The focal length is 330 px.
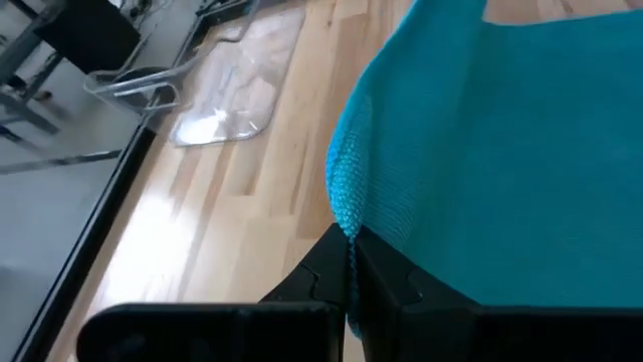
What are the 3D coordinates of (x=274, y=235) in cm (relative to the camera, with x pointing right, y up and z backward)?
(-4.0, -4.3, -26.8)

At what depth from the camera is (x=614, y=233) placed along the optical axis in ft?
0.58

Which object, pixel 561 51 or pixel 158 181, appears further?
pixel 158 181

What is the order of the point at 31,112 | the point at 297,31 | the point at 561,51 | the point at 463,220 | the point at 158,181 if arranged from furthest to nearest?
the point at 31,112
the point at 297,31
the point at 158,181
the point at 561,51
the point at 463,220

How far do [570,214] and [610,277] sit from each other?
3.8 cm

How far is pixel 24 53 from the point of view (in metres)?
2.49

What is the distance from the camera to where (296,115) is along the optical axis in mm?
335

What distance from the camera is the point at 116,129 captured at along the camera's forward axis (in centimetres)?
226.3

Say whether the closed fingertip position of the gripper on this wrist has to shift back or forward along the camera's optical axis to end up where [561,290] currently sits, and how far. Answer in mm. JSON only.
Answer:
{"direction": "forward", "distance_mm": 61}

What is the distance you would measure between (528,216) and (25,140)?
378.2 cm

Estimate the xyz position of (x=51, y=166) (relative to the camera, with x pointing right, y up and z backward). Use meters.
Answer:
(-1.979, 0.126, -2.341)

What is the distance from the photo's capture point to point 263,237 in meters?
0.27

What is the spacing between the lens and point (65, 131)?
2.58 m

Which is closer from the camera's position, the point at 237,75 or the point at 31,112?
the point at 237,75

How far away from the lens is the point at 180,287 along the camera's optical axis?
0.912 feet

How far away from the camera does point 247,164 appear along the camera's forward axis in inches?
12.78

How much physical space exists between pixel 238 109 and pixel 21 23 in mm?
3510

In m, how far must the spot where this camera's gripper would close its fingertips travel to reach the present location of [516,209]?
0.14

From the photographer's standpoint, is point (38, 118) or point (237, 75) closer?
point (237, 75)

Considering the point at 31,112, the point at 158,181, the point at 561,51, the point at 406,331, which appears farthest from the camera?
the point at 31,112

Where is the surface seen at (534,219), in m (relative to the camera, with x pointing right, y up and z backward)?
(0.127, -0.022, -0.193)

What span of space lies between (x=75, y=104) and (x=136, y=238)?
3215 millimetres

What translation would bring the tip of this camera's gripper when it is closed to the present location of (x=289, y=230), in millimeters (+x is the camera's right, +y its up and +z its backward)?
(-37, -19, -155)

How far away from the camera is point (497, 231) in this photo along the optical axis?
196 mm

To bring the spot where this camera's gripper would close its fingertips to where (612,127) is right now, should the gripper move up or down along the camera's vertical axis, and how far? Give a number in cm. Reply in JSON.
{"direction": "up", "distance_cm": 5.5}

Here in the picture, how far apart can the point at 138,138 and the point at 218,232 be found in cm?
20.4

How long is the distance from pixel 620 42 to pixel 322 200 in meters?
0.25
